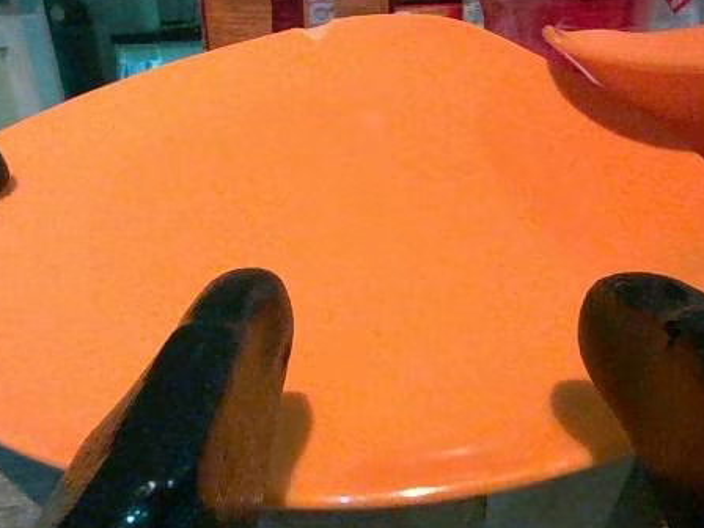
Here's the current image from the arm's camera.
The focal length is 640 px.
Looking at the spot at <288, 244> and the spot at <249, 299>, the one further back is the spot at <288, 244>.
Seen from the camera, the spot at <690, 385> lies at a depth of 72 millimetres.
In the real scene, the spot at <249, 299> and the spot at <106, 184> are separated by 138 millimetres, point to point.
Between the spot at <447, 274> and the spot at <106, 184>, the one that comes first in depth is the spot at <447, 274>.
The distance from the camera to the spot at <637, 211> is 176 millimetres.
